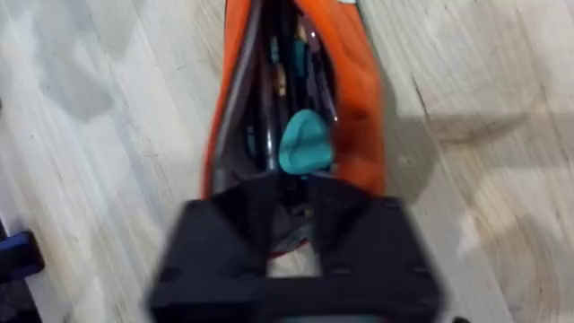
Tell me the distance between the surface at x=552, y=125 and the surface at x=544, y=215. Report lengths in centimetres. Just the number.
5.7
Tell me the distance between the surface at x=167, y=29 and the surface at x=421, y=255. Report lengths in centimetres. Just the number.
26.0
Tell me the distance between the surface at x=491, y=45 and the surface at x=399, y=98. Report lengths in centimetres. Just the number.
6.2
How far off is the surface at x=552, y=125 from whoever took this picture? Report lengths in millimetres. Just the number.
201
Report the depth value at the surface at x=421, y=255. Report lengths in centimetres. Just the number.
11.3
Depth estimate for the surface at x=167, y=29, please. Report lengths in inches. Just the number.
10.8
